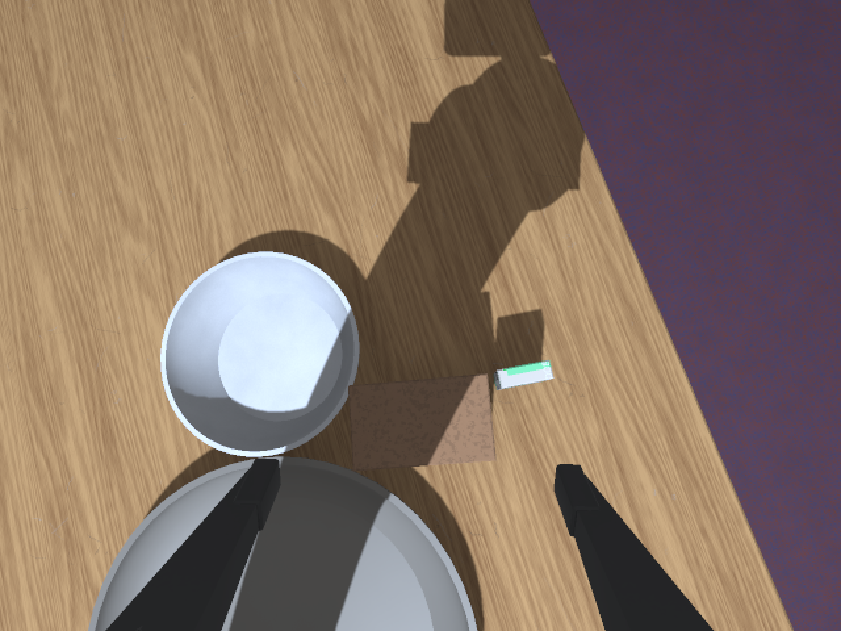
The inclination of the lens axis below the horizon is 79 deg.
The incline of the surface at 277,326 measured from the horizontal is 0 deg.
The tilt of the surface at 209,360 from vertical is 31 deg.
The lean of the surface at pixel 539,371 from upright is 90 deg.
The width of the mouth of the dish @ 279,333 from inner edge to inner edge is 5 inches.
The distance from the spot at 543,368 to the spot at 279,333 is 8 inches.
